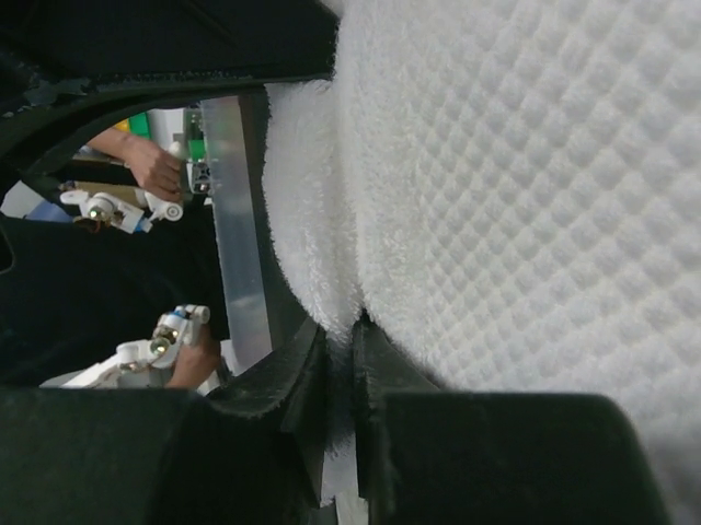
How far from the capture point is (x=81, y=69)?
0.369 ft

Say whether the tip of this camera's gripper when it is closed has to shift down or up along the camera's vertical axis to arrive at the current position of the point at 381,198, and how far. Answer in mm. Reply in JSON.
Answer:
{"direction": "up", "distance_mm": 35}

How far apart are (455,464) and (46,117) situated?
0.143 meters

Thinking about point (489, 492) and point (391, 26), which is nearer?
point (489, 492)

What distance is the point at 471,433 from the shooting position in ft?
0.104

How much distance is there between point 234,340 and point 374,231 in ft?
2.059

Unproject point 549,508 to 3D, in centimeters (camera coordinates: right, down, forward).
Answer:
(1.3, 1.7, 2.9)

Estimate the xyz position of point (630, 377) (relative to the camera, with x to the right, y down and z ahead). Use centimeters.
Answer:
(4.2, 1.8, 6.7)

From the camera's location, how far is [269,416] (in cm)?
6.3

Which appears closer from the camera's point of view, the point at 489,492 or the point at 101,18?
the point at 489,492

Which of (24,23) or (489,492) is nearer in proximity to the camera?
(489,492)

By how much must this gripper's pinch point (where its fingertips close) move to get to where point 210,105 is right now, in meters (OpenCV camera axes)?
(-0.193, -0.226, 0.423)

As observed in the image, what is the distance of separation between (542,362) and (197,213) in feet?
3.358

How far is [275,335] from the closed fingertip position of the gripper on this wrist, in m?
0.216

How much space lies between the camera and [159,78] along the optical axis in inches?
4.62

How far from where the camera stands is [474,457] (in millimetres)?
31

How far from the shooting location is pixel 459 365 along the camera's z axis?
97mm

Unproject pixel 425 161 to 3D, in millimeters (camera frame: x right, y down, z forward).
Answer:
(15, -23, 99)

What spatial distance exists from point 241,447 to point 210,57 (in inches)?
4.25

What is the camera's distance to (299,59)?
0.410 feet

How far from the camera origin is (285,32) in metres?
0.122

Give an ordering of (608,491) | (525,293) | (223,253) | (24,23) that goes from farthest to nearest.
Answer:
(223,253), (24,23), (525,293), (608,491)

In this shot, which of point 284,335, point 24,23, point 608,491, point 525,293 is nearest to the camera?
point 608,491

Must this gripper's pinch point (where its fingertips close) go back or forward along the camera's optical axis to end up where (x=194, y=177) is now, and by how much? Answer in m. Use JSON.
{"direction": "forward", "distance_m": 0.588}

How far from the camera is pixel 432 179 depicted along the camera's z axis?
0.322ft

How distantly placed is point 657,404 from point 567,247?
0.027m

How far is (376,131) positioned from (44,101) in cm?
8.6
